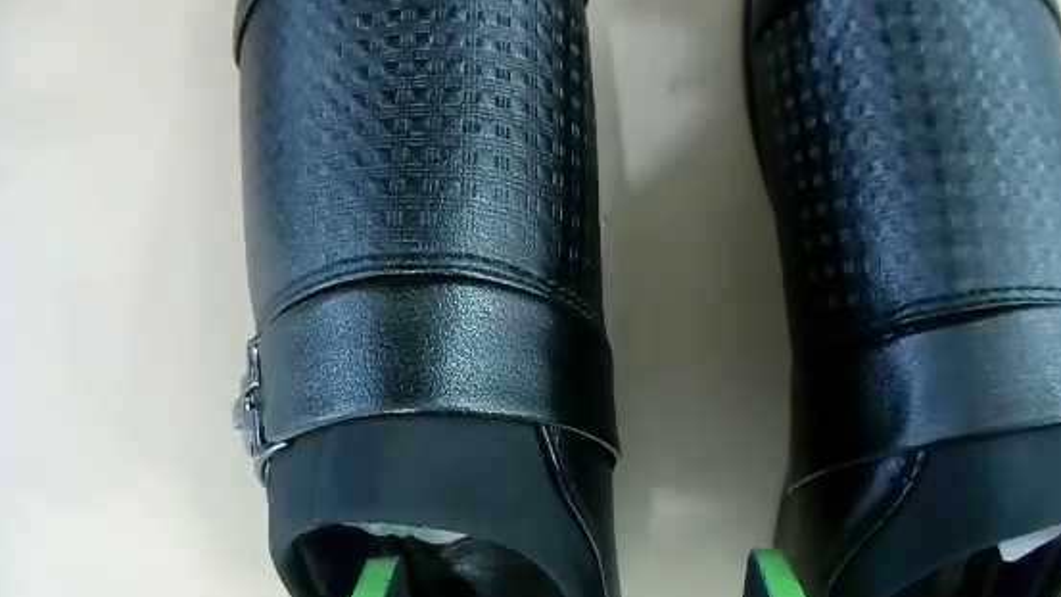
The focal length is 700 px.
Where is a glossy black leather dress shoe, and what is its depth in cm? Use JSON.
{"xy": [428, 413], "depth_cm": 10.6}
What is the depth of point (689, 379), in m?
0.202
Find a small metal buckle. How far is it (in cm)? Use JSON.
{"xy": [246, 411], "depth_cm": 12.3}
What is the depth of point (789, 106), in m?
0.138
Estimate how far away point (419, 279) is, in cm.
10.9
